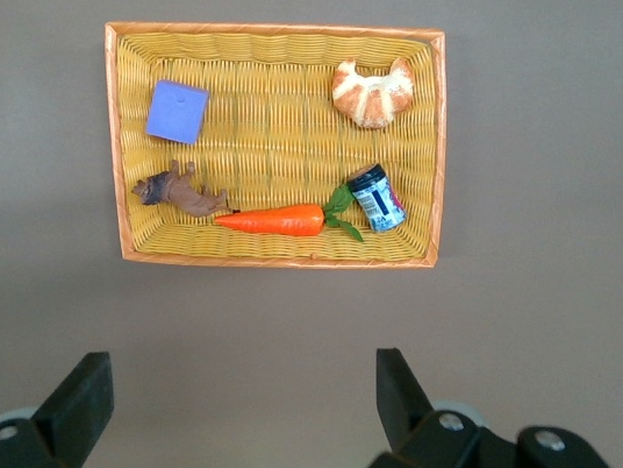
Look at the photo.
### how wide would u say the yellow tray is
Answer in cm.
Around 39.5 cm.

### need width of the purple cube
Answer in cm.
Around 5.9 cm.

### How much is the width of the small can? Answer in cm.
Around 4.2 cm.

### real length of the small can? Answer in cm.
Around 8.3 cm.

### how far apart the purple cube at (178,104) and the yellow tray at (277,144)
Answer in cm.
Around 14.2 cm.

